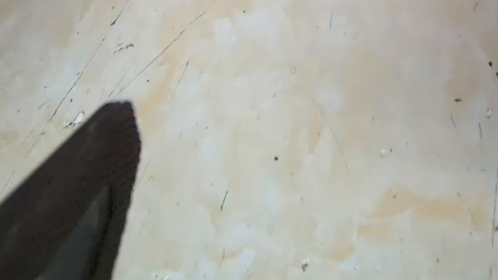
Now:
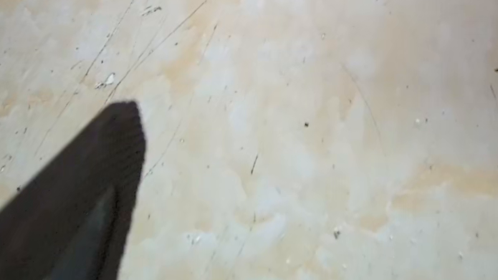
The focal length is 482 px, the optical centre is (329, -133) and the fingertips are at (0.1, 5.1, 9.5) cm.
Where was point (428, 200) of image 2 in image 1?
[392, 229]
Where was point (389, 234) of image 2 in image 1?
[355, 264]
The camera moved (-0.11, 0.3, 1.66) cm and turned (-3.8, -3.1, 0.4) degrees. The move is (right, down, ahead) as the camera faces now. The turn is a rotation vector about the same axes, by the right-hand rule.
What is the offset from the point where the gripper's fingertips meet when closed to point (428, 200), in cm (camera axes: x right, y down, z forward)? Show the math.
In image 1: (392, 229)
Lens distortion: small, but non-square pixels can throw off triangulation
Depth: about 20.6 cm
Right of the camera: about 4.2 cm
Down from the camera: about 13.4 cm
Offset = (right, down, depth) - fingertips = (4.2, 13.4, 20.6) - (0.1, 5.1, 9.5) = (4.1, 8.3, 11.1) cm
Between the fingers? no
